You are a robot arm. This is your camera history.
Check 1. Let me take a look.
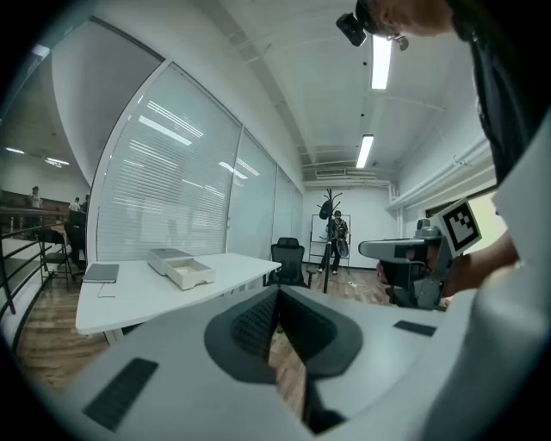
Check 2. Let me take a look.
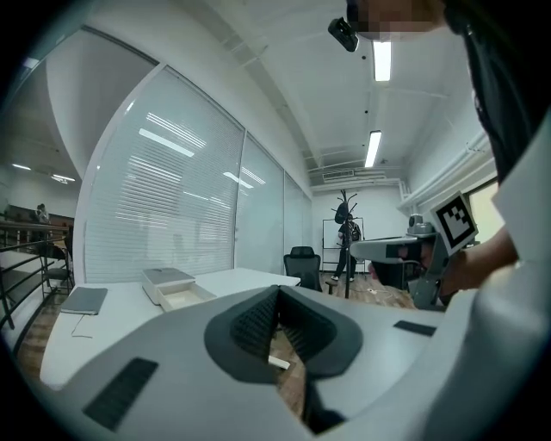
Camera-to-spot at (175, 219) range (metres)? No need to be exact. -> 0.7 metres.
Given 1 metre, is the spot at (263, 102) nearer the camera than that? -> No.
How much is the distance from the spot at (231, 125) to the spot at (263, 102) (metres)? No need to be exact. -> 1.2 metres.
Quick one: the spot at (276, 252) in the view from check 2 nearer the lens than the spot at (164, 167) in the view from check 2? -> No.
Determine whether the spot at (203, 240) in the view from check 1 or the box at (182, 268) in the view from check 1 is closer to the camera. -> The box at (182, 268) in the view from check 1.
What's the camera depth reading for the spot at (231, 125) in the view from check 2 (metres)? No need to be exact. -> 1.2 metres.
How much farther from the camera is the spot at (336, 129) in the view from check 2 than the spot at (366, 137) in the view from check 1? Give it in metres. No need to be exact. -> 0.6 metres.
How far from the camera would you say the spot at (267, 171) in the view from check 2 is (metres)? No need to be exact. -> 1.8 metres.
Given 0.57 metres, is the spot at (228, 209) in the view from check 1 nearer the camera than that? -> No.
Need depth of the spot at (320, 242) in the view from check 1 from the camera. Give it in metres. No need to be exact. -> 3.9 metres.
